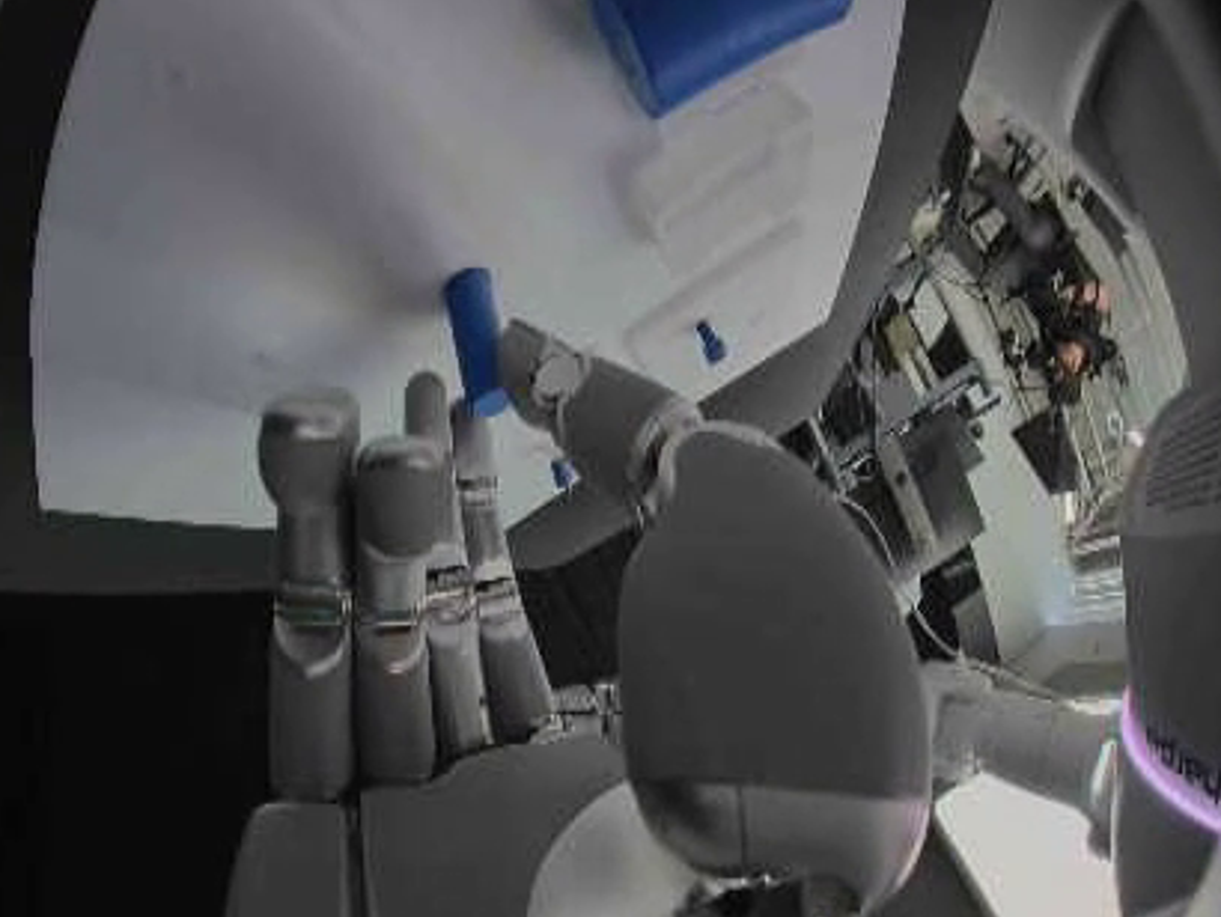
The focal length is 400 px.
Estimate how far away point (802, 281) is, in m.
0.23
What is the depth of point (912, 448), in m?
1.02
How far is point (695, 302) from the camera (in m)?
0.20
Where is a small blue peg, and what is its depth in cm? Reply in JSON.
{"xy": [472, 334], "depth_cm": 12.0}
